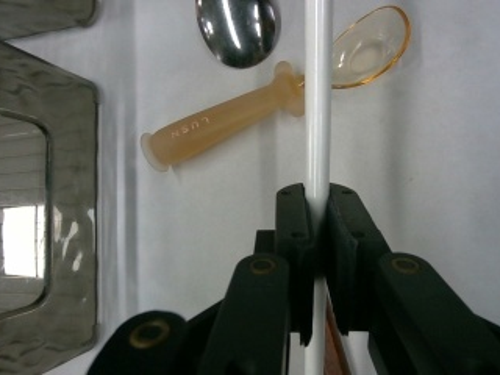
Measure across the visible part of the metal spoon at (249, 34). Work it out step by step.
Actual size ~ 3.7 cm
Opposite edges: (203, 34), (278, 34)
Apparent size = 278 - 203 = 75 px
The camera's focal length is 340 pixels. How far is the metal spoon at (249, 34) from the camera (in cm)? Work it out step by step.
Depth = focal length * actual size / apparent size = 340 * 3.7 / 75 = 16.8 cm
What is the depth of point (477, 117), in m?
0.137
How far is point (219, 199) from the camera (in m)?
0.168
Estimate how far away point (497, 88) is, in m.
0.136
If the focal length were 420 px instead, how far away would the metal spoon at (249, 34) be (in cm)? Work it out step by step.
Depth = focal length * actual size / apparent size = 420 * 3.7 / 75 = 20.7 cm
